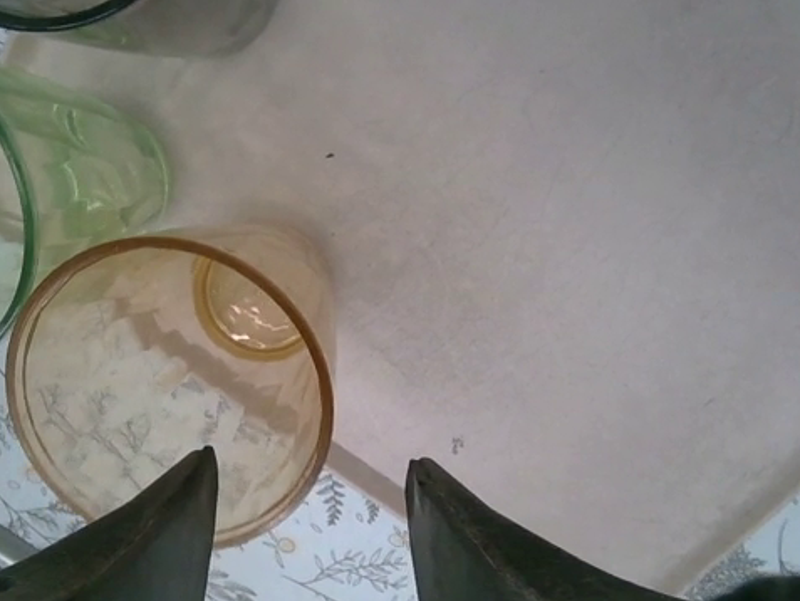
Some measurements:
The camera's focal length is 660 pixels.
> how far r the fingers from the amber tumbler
Around 159 mm, I'd say.
